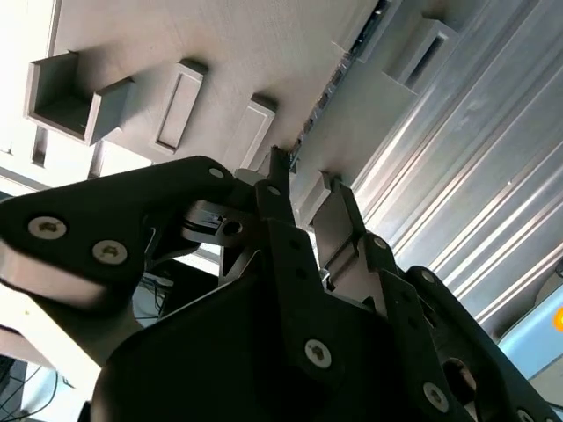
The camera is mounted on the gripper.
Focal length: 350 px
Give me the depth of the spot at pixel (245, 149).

About 0.227 meters

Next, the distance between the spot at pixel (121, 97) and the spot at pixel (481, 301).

About 0.336 meters

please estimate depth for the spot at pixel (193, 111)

About 0.224 meters

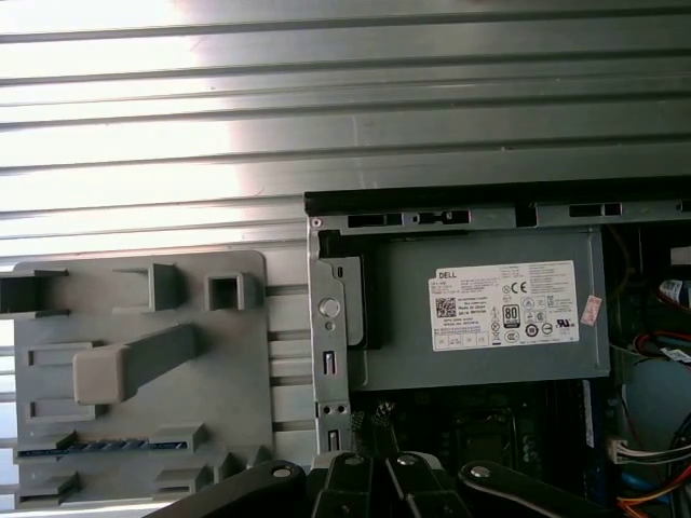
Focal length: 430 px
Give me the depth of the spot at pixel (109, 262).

About 0.370 meters

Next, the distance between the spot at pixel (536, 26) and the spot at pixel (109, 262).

About 0.437 meters

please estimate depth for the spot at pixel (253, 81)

About 0.383 meters

